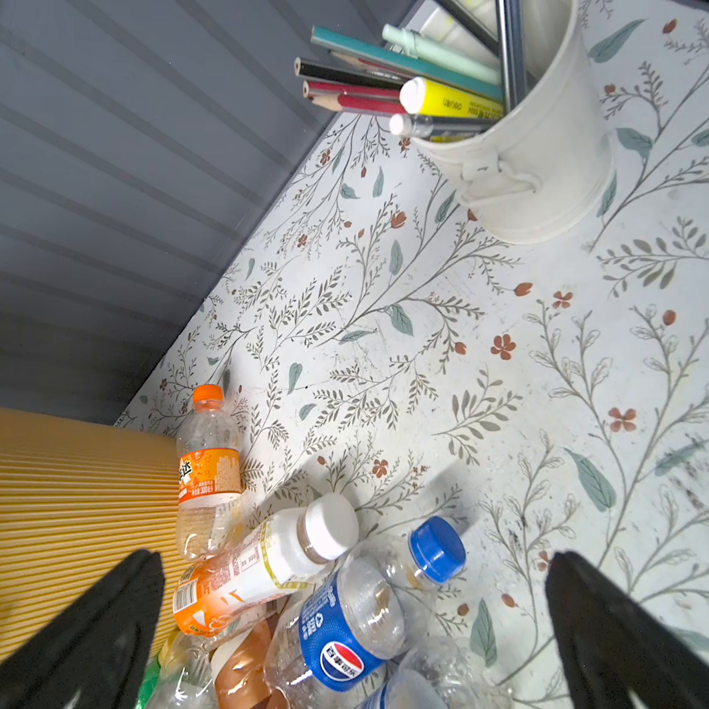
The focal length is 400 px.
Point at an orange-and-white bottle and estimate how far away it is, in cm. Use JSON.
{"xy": [208, 441], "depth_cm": 39.9}
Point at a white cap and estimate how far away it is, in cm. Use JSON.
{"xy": [330, 515], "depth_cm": 28.4}
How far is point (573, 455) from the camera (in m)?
0.232
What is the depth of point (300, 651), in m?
0.250
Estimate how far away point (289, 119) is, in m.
0.467
